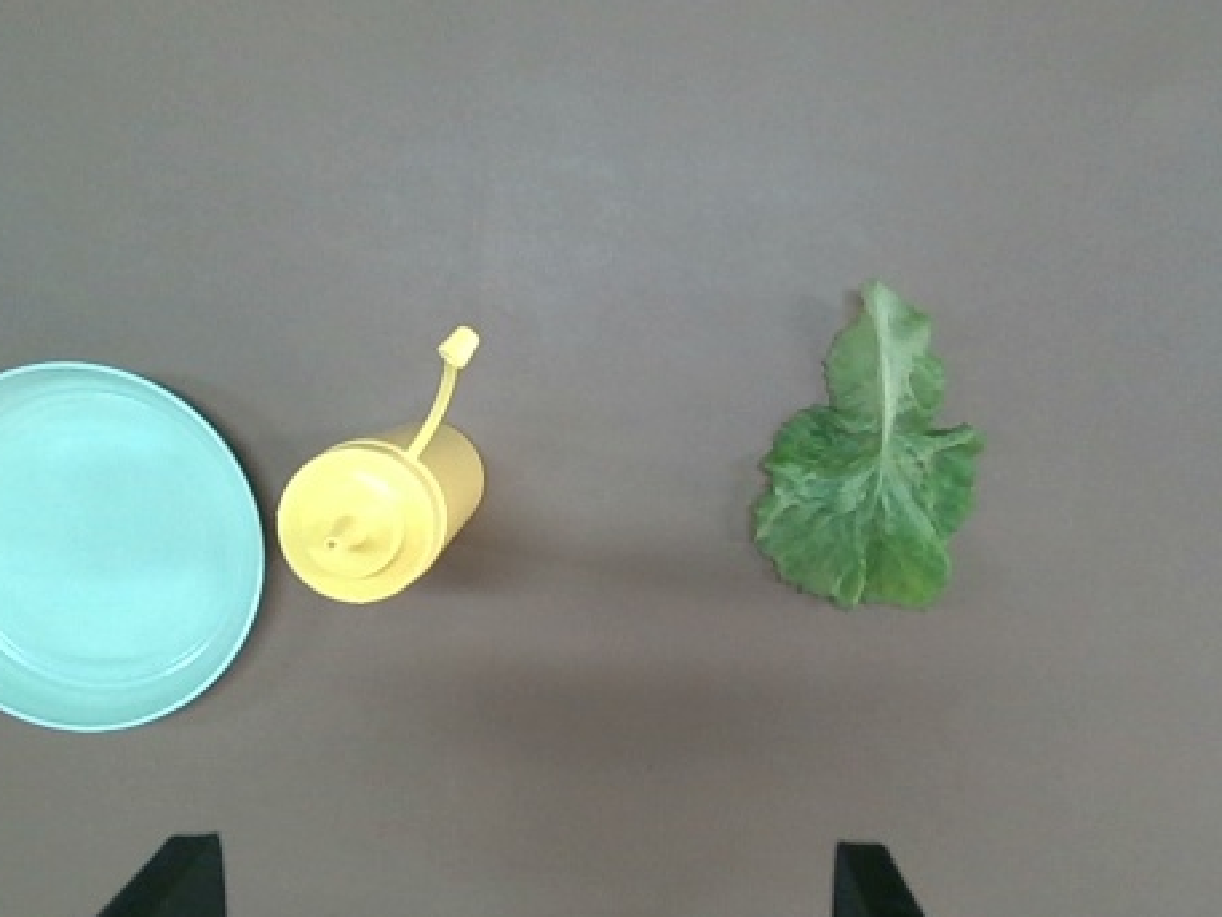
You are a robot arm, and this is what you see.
(1) check: width of the leaf < 19 cm? Reply YES or NO.
Solution: YES
(2) The mint-green plate is how far from the camera, in cm? Just the number.
Solution: 55.9
(3) Q: distance between the leaf at (x=859, y=511) and the mint-green plate at (x=76, y=528), in cm? Just the number.
Solution: 42.3
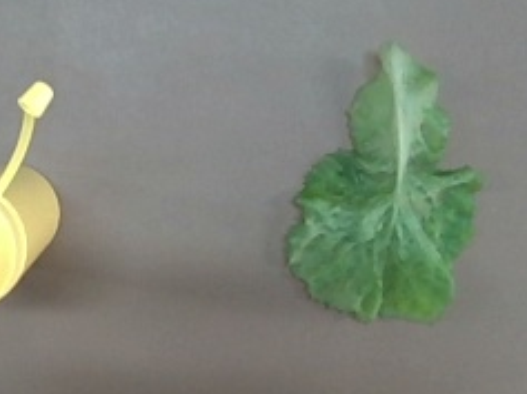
(4) The leaf is how far from the camera, in cm? Just the number.
Solution: 53.9
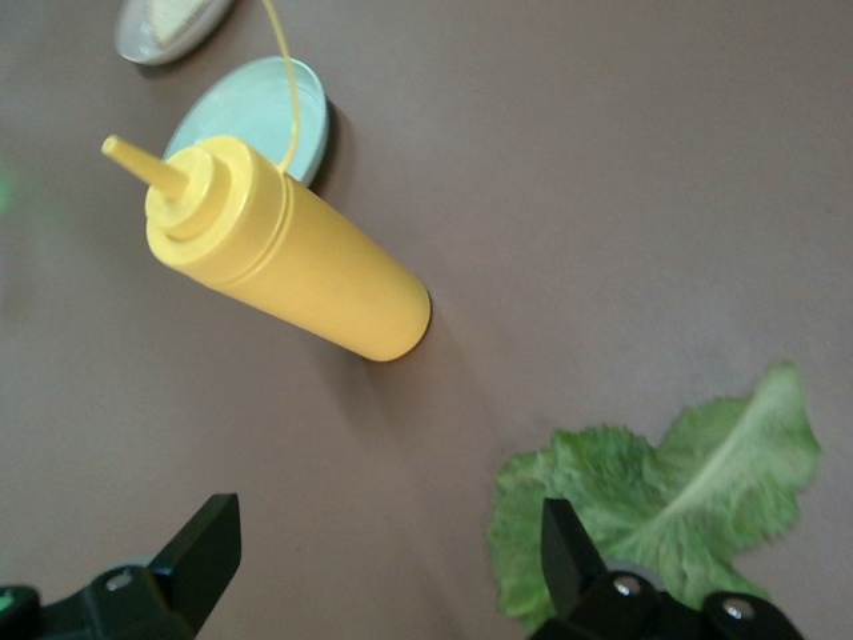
(5) The plate at (x=247, y=106) is how far from the camera, in cm? Just the number.
Solution: 48.9
